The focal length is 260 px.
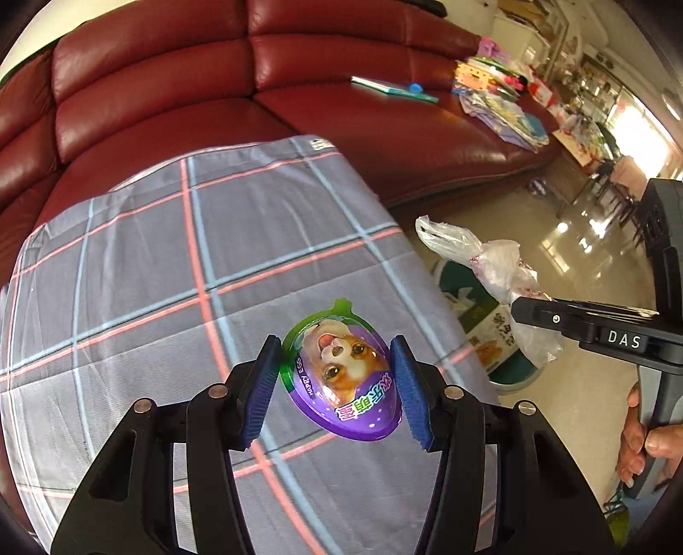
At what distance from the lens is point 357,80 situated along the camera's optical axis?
2.528 ft

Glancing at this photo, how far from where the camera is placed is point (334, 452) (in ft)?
0.537

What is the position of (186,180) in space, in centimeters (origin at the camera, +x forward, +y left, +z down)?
(29.7, 19.8, -13.0)

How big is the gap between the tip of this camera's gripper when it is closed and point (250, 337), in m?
0.101

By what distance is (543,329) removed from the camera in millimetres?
145

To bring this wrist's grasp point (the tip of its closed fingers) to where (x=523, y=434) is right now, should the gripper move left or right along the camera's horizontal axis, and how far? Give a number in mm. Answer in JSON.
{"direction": "right", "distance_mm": 56}

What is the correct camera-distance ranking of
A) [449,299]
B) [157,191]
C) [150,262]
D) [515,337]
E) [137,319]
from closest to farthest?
1. [515,337]
2. [137,319]
3. [150,262]
4. [157,191]
5. [449,299]

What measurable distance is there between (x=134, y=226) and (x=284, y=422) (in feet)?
0.915

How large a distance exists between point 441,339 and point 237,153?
352 mm

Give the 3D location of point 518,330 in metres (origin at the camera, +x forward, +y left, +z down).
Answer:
(0.156, -0.135, 0.039)

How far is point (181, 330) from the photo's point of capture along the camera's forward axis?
7.71 inches

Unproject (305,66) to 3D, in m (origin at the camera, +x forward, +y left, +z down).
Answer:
(0.697, 0.099, -0.736)

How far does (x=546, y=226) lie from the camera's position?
124.0 cm

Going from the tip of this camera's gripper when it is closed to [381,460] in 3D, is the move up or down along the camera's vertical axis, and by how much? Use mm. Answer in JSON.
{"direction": "down", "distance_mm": 104}

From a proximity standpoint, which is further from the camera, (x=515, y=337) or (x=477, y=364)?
(x=477, y=364)

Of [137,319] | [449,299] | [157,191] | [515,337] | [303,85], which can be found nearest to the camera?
[515,337]

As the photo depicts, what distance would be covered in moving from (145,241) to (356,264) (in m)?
0.236

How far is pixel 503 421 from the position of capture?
64 mm

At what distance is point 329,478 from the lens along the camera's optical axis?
0.152m

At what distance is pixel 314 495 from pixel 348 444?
0.049m

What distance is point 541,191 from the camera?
4.439 feet

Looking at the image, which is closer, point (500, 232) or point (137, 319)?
point (137, 319)

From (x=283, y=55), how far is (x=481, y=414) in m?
1.004

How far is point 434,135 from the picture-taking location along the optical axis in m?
0.620

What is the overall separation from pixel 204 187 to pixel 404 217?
526 millimetres

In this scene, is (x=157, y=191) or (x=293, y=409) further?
(x=157, y=191)

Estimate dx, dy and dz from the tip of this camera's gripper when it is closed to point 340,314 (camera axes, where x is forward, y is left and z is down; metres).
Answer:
(0.001, -0.004, -0.016)
